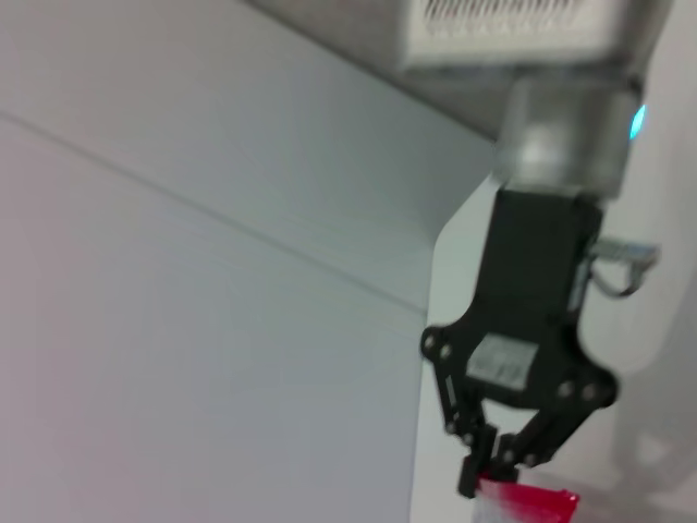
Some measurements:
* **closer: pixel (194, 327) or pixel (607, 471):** pixel (607, 471)
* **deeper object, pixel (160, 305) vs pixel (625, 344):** pixel (160, 305)
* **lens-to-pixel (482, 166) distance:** 105.8 centimeters
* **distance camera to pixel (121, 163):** 76.1 centimeters
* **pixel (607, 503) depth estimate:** 40.2 centimeters
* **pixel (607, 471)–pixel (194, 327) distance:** 42.8 centimeters
